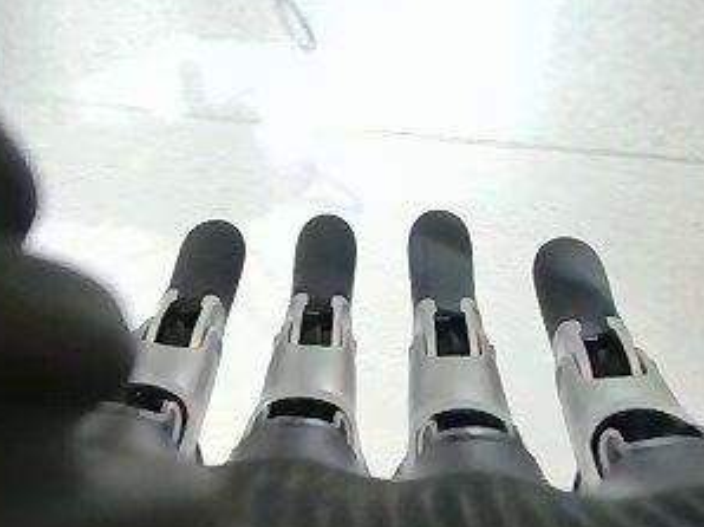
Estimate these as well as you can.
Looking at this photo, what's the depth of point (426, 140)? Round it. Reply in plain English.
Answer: The depth of point (426, 140) is 55 cm.
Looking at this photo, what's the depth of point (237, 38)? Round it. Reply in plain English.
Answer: The depth of point (237, 38) is 52 cm.
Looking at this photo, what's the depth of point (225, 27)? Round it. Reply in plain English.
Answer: The depth of point (225, 27) is 52 cm.
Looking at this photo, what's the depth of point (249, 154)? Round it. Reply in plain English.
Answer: The depth of point (249, 154) is 55 cm.
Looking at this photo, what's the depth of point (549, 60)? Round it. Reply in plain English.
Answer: The depth of point (549, 60) is 53 cm.
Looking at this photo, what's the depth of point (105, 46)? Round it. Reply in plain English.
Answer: The depth of point (105, 46) is 52 cm.
